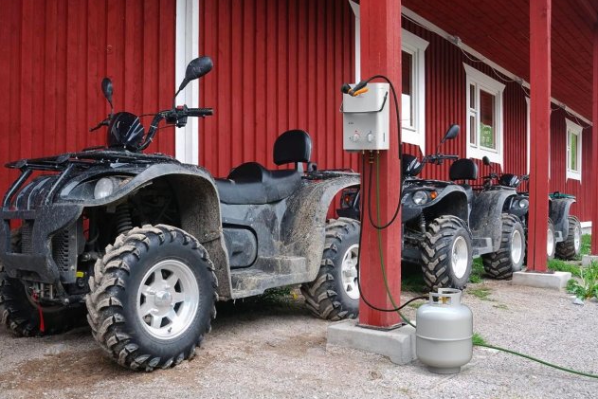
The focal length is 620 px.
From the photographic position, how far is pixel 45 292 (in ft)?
11.7

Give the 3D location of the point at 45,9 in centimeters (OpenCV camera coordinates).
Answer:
(-223, -166, 546)

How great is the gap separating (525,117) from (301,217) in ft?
44.0

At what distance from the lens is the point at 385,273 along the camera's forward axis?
3.90 m

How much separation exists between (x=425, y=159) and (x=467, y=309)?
3.71 m

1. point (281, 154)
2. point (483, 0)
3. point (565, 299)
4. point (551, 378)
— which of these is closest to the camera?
point (551, 378)

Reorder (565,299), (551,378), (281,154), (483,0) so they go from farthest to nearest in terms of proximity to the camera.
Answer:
(483,0) > (565,299) > (281,154) > (551,378)

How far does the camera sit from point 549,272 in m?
7.32

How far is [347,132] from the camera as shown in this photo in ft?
12.8

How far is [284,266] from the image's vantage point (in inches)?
178

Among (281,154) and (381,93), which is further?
(281,154)

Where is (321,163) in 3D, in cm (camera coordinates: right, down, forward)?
(32, -50, 860)

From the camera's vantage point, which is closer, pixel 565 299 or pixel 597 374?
pixel 597 374

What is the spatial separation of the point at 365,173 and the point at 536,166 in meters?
4.09

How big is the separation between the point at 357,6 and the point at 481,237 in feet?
12.8

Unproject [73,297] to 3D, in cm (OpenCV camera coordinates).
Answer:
(-129, 56, 354)

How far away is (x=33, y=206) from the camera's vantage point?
3488 millimetres

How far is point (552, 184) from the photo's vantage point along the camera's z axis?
756 inches

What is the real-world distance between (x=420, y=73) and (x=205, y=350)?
8.31 metres

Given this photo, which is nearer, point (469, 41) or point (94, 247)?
point (94, 247)

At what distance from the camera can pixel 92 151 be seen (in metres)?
3.75

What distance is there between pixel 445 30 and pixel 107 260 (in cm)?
1010

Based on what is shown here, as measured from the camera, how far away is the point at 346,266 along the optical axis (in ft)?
16.3
